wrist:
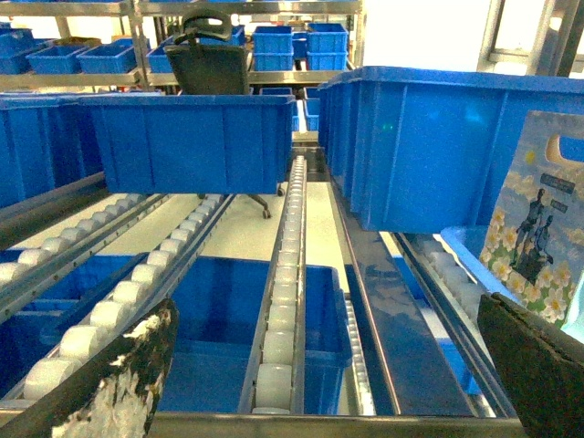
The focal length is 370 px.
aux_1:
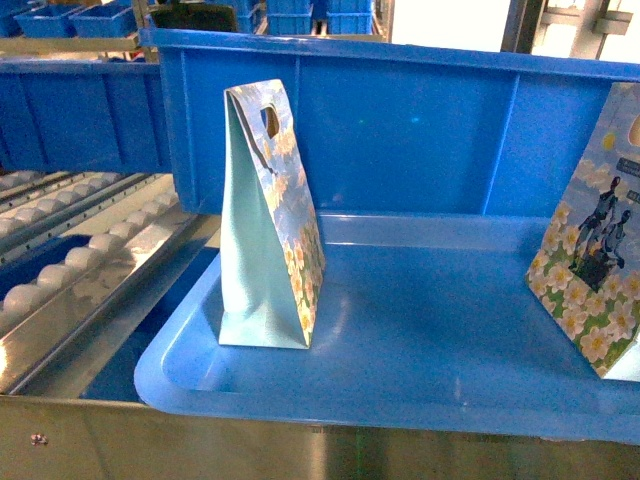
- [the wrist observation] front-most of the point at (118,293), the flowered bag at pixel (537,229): The flowered bag at pixel (537,229).
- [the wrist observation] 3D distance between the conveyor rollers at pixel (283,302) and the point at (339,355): 0.31 meters.
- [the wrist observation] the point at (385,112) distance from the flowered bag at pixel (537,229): 0.17 meters.
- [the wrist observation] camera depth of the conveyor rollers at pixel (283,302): 0.34 meters.
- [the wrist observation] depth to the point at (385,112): 0.37 meters.
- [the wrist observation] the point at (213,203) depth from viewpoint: 0.64 meters.
